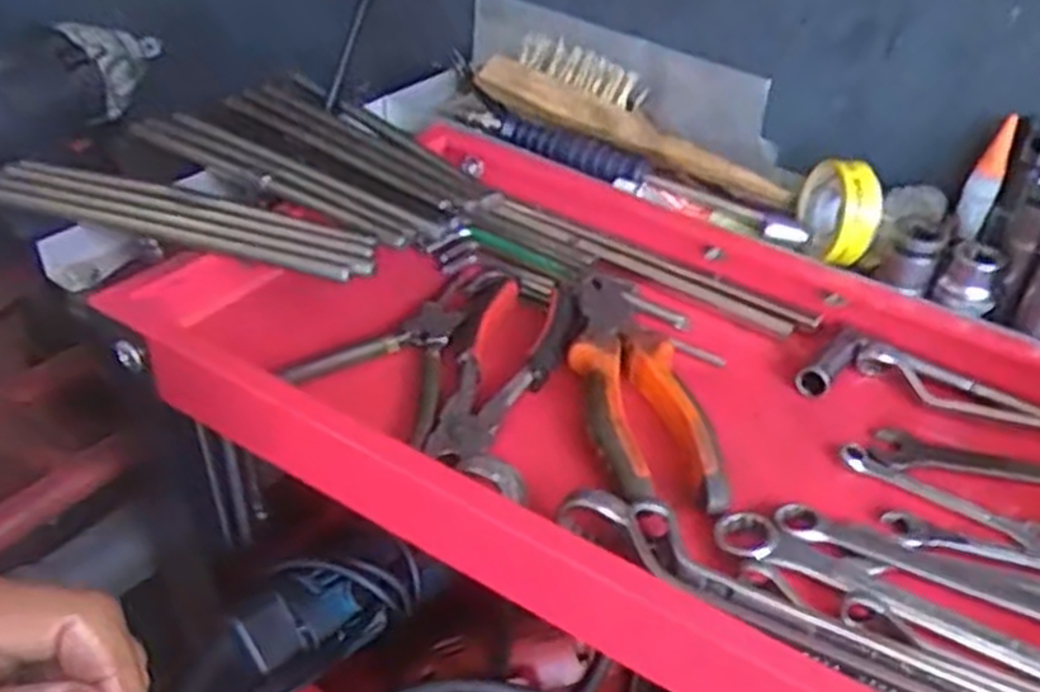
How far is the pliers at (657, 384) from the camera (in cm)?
46.1
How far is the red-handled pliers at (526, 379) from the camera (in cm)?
46.1
